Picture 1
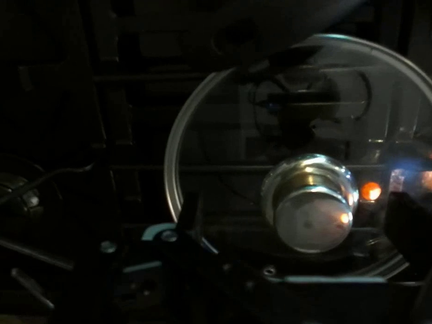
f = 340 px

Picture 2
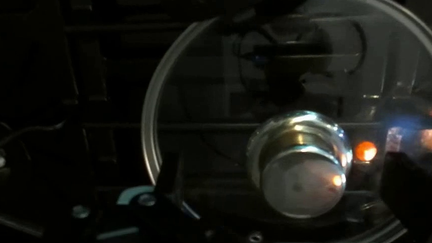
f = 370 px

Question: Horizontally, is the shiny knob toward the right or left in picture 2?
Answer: right

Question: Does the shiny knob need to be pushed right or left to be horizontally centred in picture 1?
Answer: left

